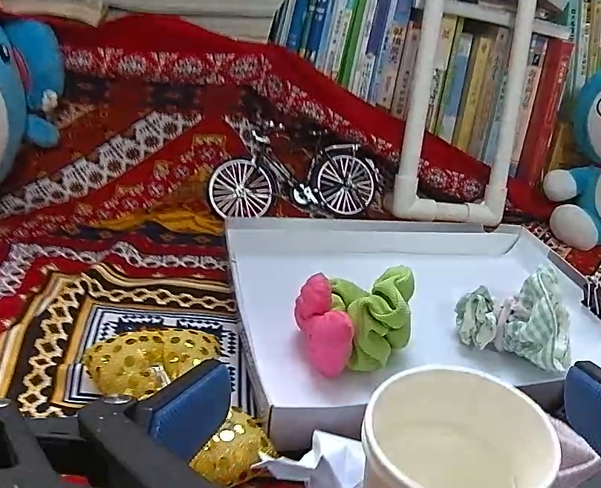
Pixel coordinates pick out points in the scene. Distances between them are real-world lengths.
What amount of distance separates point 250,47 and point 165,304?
0.259m

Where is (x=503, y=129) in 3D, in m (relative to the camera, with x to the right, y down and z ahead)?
(0.223, -0.129, 0.580)

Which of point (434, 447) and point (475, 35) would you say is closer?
point (434, 447)

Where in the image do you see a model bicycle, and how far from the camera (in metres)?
[288, 180], 0.584 metres

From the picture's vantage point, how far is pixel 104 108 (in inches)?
20.35

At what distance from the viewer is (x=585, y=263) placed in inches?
21.78

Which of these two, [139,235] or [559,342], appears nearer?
[559,342]

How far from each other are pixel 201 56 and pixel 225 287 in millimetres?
219

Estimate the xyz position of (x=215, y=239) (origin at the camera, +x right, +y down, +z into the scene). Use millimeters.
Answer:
(-78, -4, 502)

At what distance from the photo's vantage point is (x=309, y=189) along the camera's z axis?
0.558m

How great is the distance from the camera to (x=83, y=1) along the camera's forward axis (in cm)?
45.0

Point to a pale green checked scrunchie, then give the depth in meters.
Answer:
[515,319], 0.364 meters

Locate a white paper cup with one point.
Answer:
[457, 450]

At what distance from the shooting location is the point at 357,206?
580mm

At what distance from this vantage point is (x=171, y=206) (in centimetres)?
53.4

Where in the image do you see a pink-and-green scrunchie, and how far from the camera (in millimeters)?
(356, 316), 343 millimeters

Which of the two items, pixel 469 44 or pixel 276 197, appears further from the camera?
pixel 469 44

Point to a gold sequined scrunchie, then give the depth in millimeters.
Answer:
(149, 359), 292 millimeters

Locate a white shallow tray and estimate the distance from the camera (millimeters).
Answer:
[264,298], 422 millimeters

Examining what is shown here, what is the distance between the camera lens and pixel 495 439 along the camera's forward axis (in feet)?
0.702

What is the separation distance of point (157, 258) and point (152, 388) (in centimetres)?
19.7

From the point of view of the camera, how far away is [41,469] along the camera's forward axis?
0.072 meters

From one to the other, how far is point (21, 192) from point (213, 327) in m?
0.278
